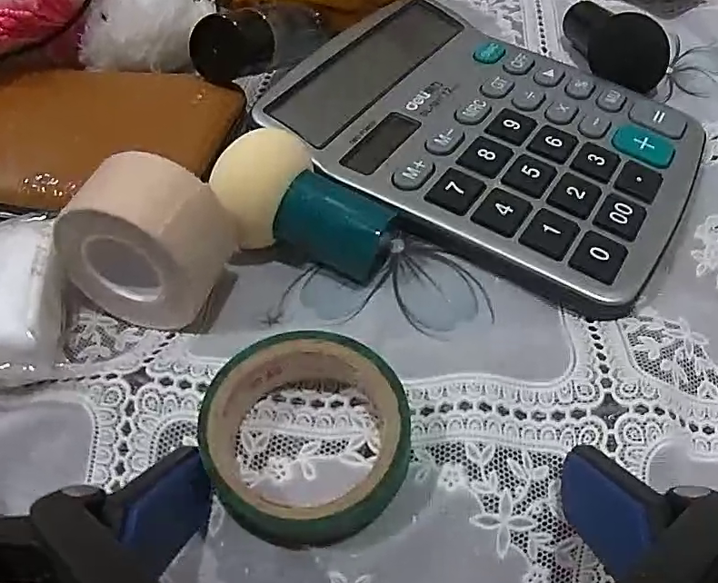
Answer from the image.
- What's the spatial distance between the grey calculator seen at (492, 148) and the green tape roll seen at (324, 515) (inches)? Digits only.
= 5
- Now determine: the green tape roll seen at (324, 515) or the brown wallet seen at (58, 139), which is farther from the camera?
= brown wallet
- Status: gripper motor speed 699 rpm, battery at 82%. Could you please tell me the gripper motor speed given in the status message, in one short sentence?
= The gripper motor speed is 699 rpm.
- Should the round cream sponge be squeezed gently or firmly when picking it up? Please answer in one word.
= Gently
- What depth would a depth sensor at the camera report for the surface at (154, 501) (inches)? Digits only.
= 4
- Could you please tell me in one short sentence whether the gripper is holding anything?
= The gripper's jaws are open and don't appear to be gripping anything, though a green tape roll lies between them.
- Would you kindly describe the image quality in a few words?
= Slightly soft, but objects are recognisable.
